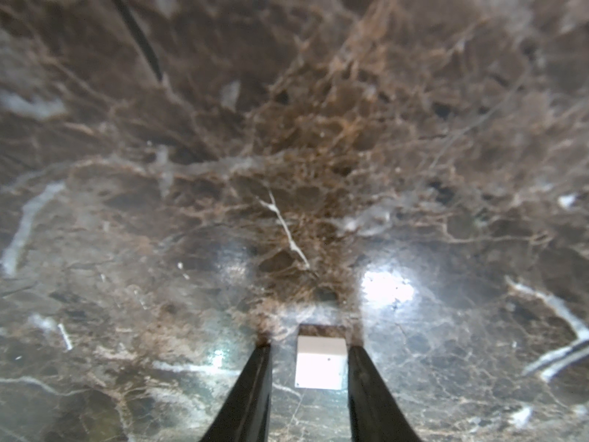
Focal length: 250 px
Input: Looking at this photo, is the white cover seen at (x=319, y=363) or the spot at pixel (x=513, y=183) farther from where the picture was taken?
Output: the white cover seen at (x=319, y=363)
Input: Looking at this photo, is the spot at pixel (x=522, y=214) or the spot at pixel (x=58, y=405) farther from where the picture was taken?
Output: the spot at pixel (x=58, y=405)
Input: Looking at this photo, is the spot at pixel (x=457, y=218) or the spot at pixel (x=447, y=342) farther from where the picture was taken?
Output: the spot at pixel (x=447, y=342)
Input: What's the camera depth reading for the spot at pixel (x=301, y=258) (meters)? Roughly is fine.
Output: approximately 0.08 meters
Input: How far from the camera would you say the spot at pixel (x=99, y=259) is (meters)? Roughly is fine.
Output: approximately 0.08 meters
